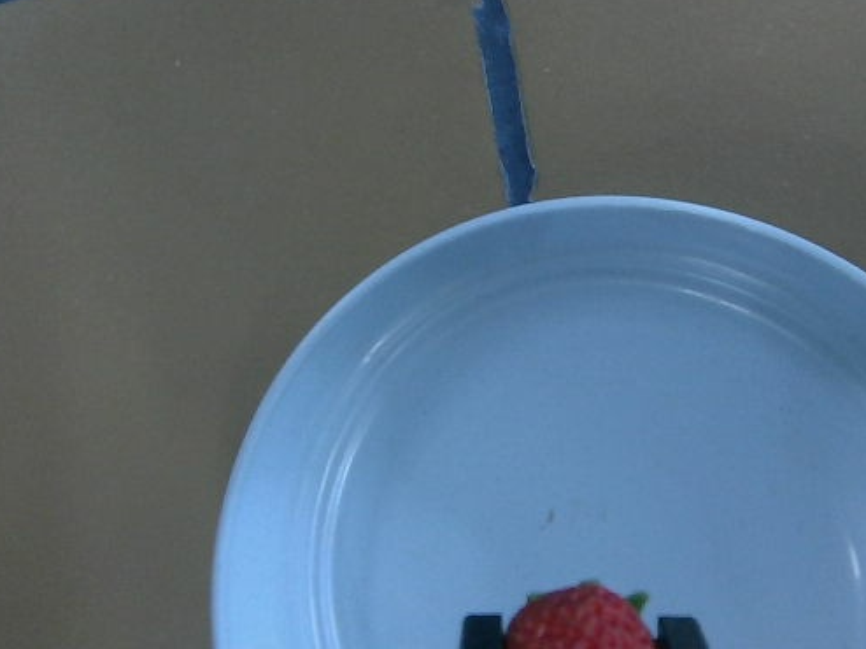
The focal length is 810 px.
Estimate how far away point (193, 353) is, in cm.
24.3
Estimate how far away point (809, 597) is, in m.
0.197
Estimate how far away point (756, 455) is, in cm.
20.2
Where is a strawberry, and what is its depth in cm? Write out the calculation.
Pixel: (586, 614)
Edge pixels: (516, 615), (638, 615)
Span in pixels = 638 - 516 = 122 px
Physical span: about 2.2 cm
Depth = focal length * physical span / span in pixels = 810 * 2.2 / 122 = 14.6 cm
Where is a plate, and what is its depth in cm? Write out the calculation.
Pixel: (653, 395)
Edge pixels: (641, 199), (641, 588)
Span in pixels = 588 - 199 = 389 px
Physical span: about 10.0 cm
Depth = focal length * physical span / span in pixels = 810 * 10.0 / 389 = 20.8 cm
